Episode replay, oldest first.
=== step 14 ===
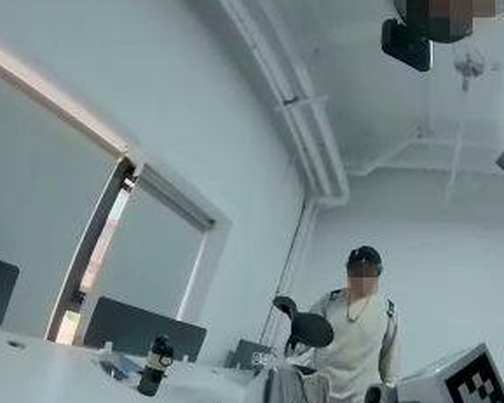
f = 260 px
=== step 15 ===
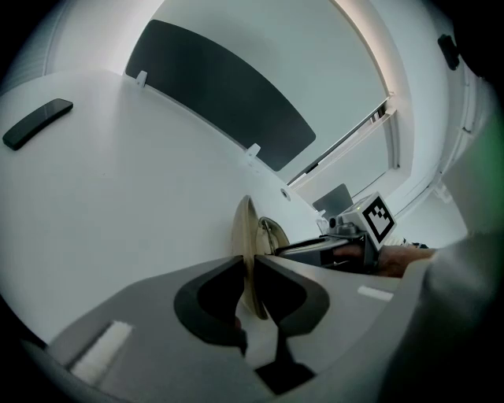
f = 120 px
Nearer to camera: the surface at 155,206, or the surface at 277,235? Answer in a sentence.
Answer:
Looking at the surface at 155,206 and the surface at 277,235, the camera sits closer to the surface at 155,206.
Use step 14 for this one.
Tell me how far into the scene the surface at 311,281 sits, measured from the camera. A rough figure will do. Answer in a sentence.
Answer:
From where the picture was taken, the surface at 311,281 is about 275cm away.
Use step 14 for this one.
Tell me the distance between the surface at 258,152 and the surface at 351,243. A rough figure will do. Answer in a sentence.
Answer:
In the real scene, the surface at 258,152 and the surface at 351,243 are separated by 144cm, point to point.
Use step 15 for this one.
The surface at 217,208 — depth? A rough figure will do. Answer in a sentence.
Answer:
The surface at 217,208 has a depth from the camera of 21cm.
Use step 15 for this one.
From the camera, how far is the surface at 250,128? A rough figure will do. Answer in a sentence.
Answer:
The surface at 250,128 is at a depth of 40cm.
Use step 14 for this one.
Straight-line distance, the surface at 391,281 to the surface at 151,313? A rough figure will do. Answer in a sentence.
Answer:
The estimated distance from the surface at 151,313 to the surface at 391,281 is 230cm.
